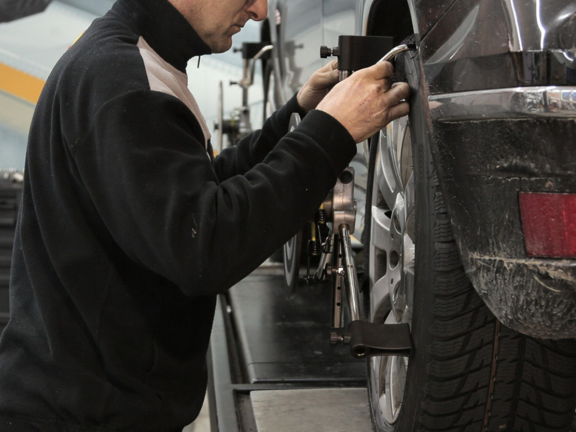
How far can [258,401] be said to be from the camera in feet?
5.89

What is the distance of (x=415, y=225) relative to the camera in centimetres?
107

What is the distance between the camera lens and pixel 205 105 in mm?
6574

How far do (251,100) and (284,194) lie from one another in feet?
20.3

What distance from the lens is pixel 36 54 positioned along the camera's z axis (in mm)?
6555

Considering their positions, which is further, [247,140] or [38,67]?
[38,67]

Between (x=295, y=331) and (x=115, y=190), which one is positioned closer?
(x=115, y=190)

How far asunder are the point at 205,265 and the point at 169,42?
406 mm

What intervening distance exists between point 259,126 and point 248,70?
103 inches

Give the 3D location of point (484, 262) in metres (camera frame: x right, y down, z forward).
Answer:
(0.26, 0.06, 0.89)

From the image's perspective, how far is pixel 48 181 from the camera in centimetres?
107

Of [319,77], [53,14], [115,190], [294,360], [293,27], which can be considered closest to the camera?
[115,190]

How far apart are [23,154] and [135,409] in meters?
6.20

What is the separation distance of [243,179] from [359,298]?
422 millimetres

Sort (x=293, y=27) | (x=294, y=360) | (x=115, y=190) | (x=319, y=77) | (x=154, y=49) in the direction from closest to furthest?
(x=115, y=190) → (x=154, y=49) → (x=319, y=77) → (x=294, y=360) → (x=293, y=27)

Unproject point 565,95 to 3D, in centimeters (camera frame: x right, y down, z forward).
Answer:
(32, -14, 77)

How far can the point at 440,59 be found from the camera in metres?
0.94

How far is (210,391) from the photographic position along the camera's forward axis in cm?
205

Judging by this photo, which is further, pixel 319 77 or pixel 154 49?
pixel 319 77

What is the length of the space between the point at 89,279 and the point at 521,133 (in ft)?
2.17

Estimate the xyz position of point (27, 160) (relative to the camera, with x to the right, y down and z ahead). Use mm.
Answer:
(-429, -92, 1127)

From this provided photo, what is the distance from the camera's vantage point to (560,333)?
86cm

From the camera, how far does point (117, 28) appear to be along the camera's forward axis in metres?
1.07
